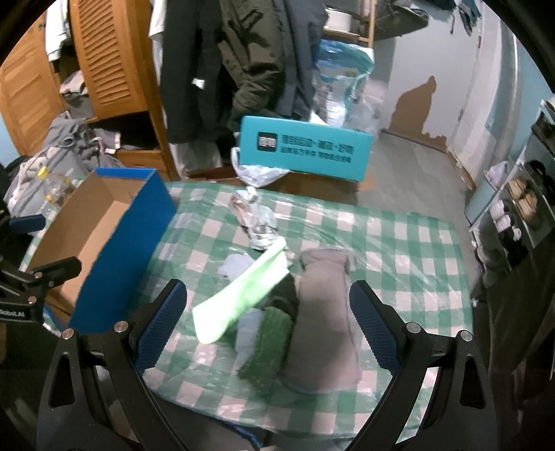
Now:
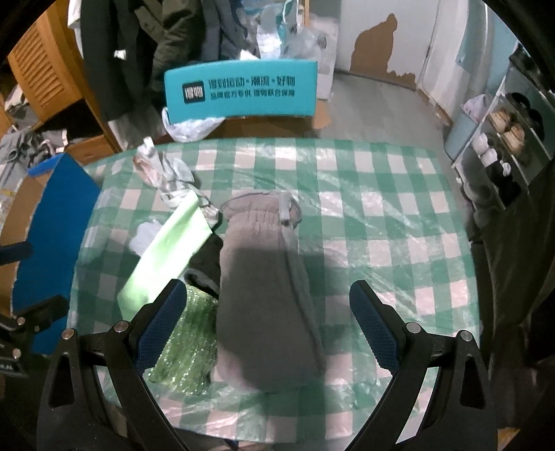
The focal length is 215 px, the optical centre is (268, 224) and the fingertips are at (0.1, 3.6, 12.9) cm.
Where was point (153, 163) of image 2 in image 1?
[252, 208]
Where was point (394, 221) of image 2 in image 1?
[417, 279]
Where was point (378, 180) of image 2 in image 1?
[409, 247]
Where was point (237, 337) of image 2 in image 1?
[306, 349]
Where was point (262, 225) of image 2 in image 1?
[332, 272]
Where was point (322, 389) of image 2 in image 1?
[355, 394]
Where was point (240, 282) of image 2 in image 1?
[313, 311]
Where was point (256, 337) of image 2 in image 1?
[319, 350]
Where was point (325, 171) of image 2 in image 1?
[372, 236]
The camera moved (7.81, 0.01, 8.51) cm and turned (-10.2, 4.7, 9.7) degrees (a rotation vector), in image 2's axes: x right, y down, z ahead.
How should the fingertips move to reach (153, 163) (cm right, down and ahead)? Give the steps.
In image 1: (252, 208)
Lens distortion: too large to triangulate
Depth by eye: about 22.2 cm
Right of the camera: about -13.7 cm
Down from the camera: about -7.2 cm
From the fingertips = (right, down, depth) - fingertips = (-13.7, -7.2, 22.2) - (0.1, 3.6, 12.9) = (-13.8, -10.8, 9.3) cm
Between the fingers? no
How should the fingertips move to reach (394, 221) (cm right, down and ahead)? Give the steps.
In image 1: (417, 279)
Lens distortion: too large to triangulate
Depth by eye: about 25.7 cm
Right of the camera: about 17.3 cm
Down from the camera: about -0.4 cm
From the fingertips = (right, down, depth) - fingertips = (17.3, -0.4, 25.7) - (0.1, 3.6, 12.9) = (17.2, -4.0, 12.8) cm
Between the fingers? no
